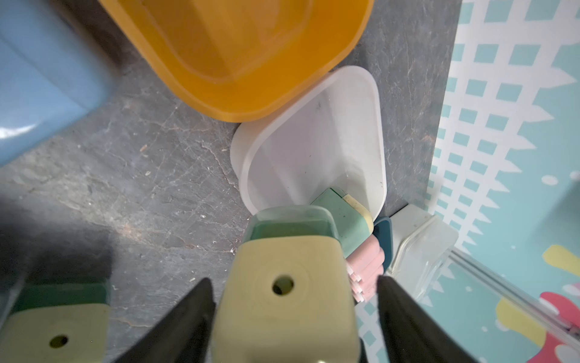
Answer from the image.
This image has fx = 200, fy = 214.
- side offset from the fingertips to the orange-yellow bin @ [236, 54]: left by 47 millimeters
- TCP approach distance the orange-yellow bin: 135 millimeters
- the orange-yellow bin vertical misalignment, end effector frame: up by 96 millimeters
